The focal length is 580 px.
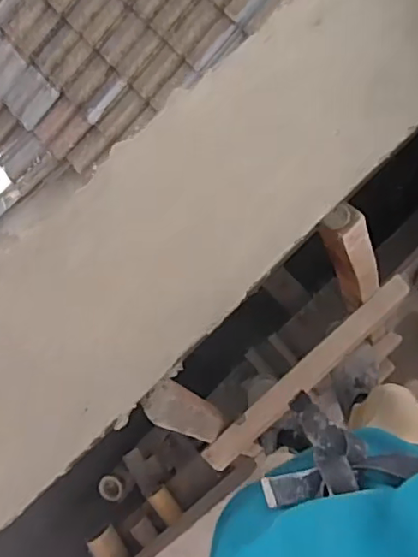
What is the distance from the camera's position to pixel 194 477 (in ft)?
6.38

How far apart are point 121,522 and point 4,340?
63.88 inches

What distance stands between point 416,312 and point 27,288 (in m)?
1.72

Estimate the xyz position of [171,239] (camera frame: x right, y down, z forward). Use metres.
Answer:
(-0.030, -0.031, 0.462)

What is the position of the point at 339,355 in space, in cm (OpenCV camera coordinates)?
(21.7, 12.8, 98.4)

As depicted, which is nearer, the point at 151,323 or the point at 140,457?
the point at 151,323

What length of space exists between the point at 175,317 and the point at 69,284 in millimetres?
92

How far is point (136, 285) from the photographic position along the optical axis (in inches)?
18.20

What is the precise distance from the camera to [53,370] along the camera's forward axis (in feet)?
1.48

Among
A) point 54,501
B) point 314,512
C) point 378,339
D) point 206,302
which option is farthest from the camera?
point 54,501

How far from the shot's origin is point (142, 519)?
6.121 feet

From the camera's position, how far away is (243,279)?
448mm

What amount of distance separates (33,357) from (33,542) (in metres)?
1.70

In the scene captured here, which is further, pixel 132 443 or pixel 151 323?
pixel 132 443

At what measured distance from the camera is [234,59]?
45.6 centimetres

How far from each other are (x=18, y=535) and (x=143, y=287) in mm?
1724

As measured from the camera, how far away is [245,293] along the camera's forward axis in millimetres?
446

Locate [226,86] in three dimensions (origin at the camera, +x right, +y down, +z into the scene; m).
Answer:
(0.014, -0.154, 0.455)

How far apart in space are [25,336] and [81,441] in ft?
0.31

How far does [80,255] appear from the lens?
46.7cm

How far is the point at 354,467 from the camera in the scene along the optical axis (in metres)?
0.51

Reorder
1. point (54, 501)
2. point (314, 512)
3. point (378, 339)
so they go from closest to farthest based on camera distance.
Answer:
1. point (314, 512)
2. point (378, 339)
3. point (54, 501)
